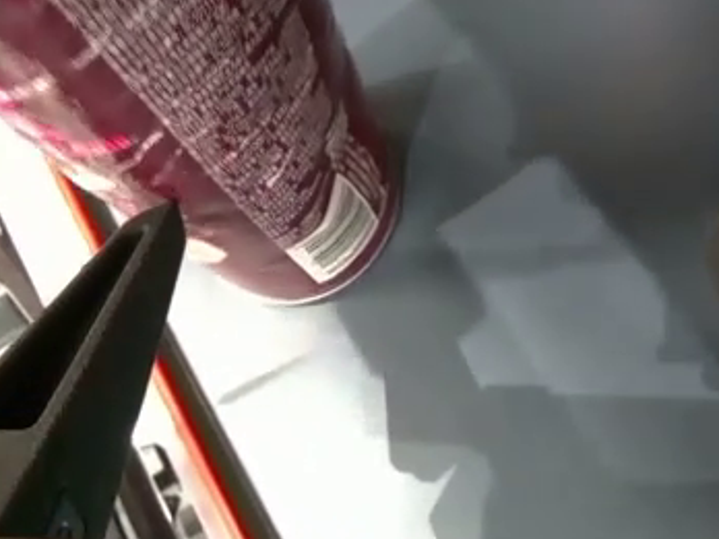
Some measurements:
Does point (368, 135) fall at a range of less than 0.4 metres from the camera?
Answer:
yes
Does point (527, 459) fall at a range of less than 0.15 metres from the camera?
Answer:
no
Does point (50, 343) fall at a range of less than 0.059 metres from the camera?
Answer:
no
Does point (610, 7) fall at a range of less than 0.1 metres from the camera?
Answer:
no
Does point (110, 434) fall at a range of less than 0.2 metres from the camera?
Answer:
yes
